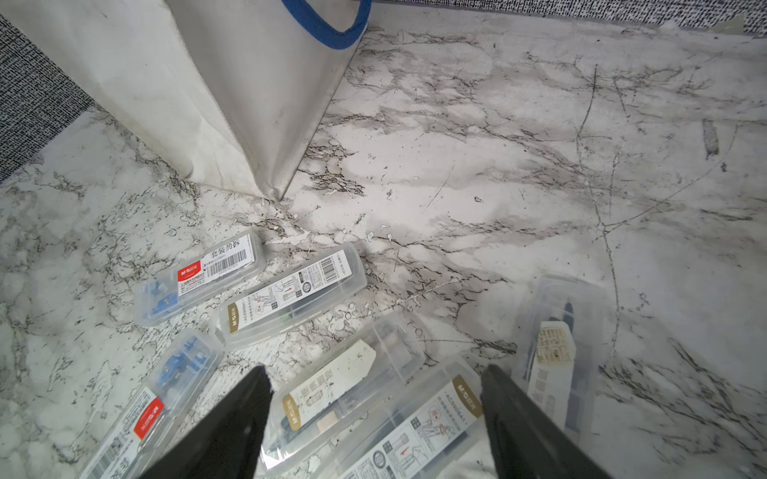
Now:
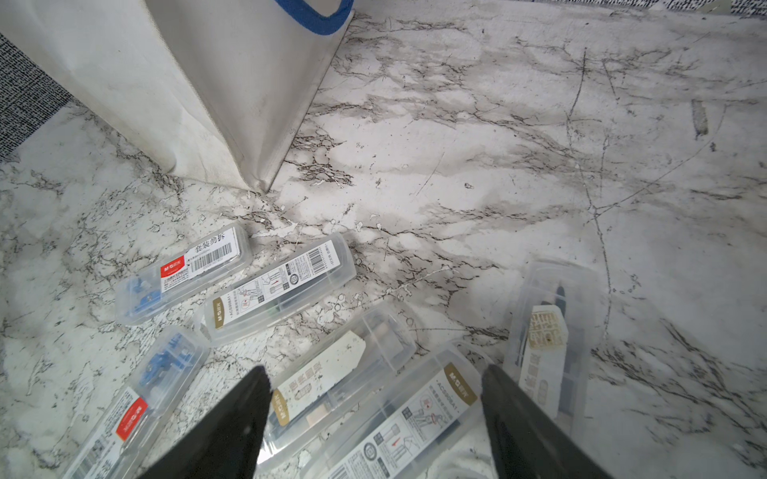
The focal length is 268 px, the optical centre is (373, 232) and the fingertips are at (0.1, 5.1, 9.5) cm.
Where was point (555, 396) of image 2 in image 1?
[562, 412]
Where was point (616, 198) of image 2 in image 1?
[625, 216]
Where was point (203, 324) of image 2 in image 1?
[217, 328]
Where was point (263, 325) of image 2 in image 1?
[275, 331]
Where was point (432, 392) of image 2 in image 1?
[440, 403]
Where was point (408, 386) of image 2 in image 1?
[417, 396]
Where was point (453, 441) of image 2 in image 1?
[460, 452]
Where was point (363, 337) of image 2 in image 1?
[373, 347]
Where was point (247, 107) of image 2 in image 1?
[265, 118]
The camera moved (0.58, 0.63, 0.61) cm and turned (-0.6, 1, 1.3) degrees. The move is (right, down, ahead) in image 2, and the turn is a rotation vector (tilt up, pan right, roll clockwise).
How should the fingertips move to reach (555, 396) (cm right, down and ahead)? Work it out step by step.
Same point in image 1: (562, 412)
Lens distortion: small
Without the rotation = (562, 412) rotated by (0.6, -1, -1.3) degrees = (558, 402)
Shift in y = 402 - 396 = 6 px, too small to triangulate
Depth ≈ 17.4 cm
Right of the camera ≈ 11.8 cm
Down from the camera ≈ 10.0 cm
From the fingertips = (right, down, depth) - fingertips = (11.8, 10.0, 17.4) - (0.1, 5.1, 9.5) = (11.7, 4.9, 7.9) cm
Is that point where the fingertips would close? no
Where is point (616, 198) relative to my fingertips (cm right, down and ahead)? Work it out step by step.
Same point in image 1: (625, 216)
Lens distortion: small, but non-square pixels can throw off triangulation
Depth ≈ 22.1 cm
Right of the camera ≈ 20.0 cm
Down from the camera ≈ -2.6 cm
From the fingertips = (right, down, depth) - fingertips = (20.0, -2.6, 22.1) - (0.1, 5.1, 9.5) = (19.9, -7.7, 12.6) cm
Is that point where the fingertips would close? no
